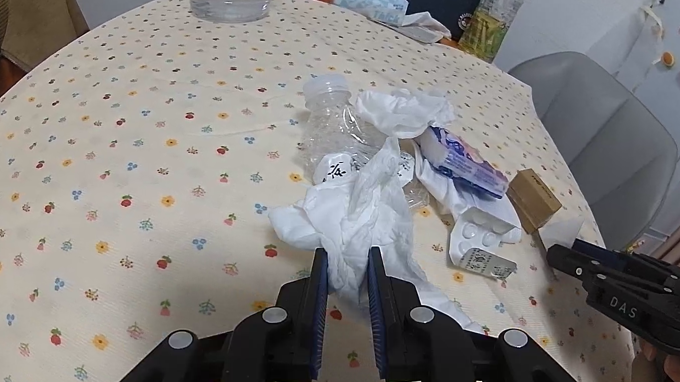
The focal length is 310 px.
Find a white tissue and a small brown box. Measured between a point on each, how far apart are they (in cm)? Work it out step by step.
White tissue: at (402, 115), depth ≈ 17.9 cm
Small brown box: at (533, 199), depth ≈ 21.5 cm
Difference across the image ≈ 12.9 cm
Depth difference = 21.5 - 17.9 = 3.6 cm
Total distance = sqrt(difference across the image^2 + depth difference^2) = sqrt(12.9^2 + 3.6^2) = 13.4 cm
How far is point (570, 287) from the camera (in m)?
0.191
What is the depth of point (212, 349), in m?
0.068
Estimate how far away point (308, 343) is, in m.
0.069
